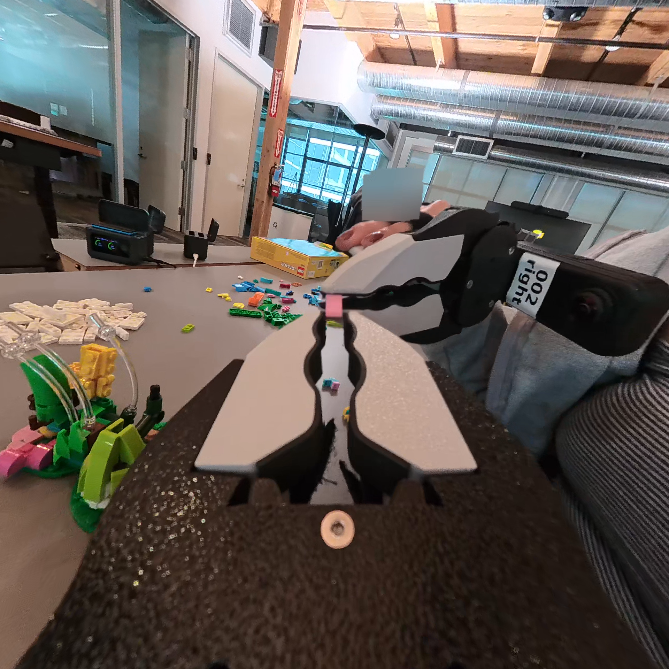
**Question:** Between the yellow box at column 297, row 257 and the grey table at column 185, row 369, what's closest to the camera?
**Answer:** The grey table

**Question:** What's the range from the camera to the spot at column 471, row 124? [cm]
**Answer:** 452.6 cm

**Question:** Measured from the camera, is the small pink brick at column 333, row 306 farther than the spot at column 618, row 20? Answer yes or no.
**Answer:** No

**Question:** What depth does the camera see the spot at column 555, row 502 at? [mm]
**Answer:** 57 mm

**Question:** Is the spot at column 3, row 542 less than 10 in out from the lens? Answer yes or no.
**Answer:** Yes

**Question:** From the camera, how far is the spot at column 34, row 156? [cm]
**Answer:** 119.9 cm

